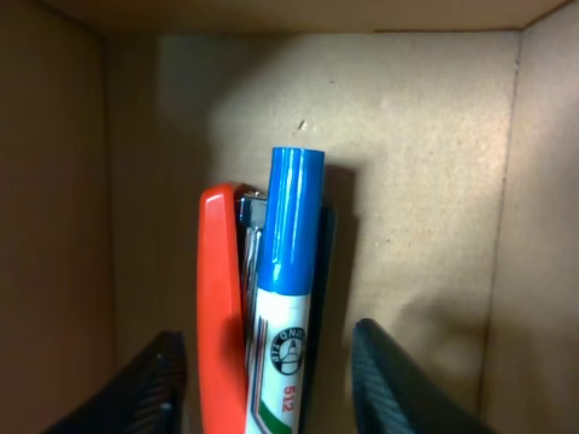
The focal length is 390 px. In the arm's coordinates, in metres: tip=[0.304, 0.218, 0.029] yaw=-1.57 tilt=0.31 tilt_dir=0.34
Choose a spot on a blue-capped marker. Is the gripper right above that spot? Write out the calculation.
Blue-capped marker: at (290, 233)
Where the gripper would land: (267, 340)
Offset right in the picture ≈ 0.005 m
Offset up in the picture ≈ 0.029 m
Picture right, in the arm's axes = (cos(yaw), sin(yaw)) = (cos(-1.57), sin(-1.57)) = (0.001, -1.000)
Picture up, in the arm's axes = (-sin(yaw), cos(yaw)) = (1.000, 0.001)
Move = offset right × picture right + offset up × picture up = 0.005 × (0.001, -1.000) + 0.029 × (1.000, 0.001) = (0.029, -0.005) m
Target = tip + move = (0.304, 0.218) + (0.029, -0.005) = (0.333, 0.213) m
Distance to move = √(0.029² + (-0.005)²) = 0.029 m
Lined up (within 0.02 m)? 0.029 ≥ 0.02, so no
